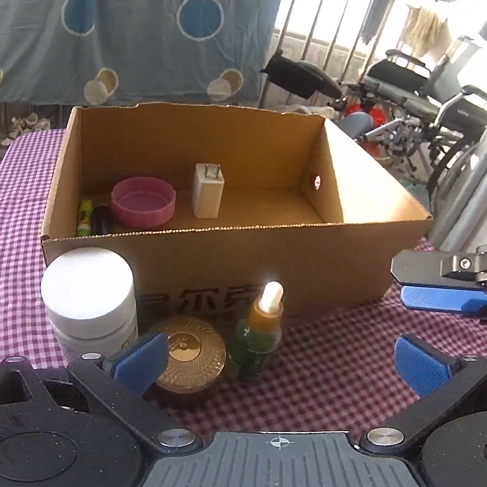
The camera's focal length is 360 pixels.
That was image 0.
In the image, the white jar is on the left.
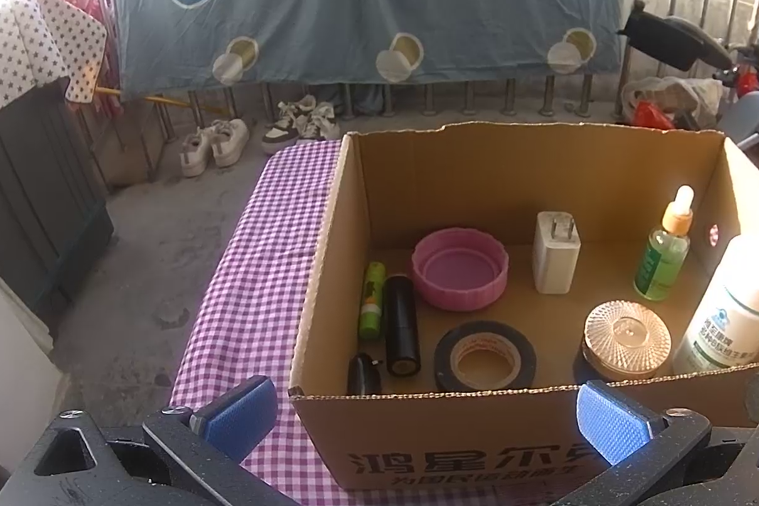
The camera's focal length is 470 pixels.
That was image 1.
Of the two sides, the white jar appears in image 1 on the right.
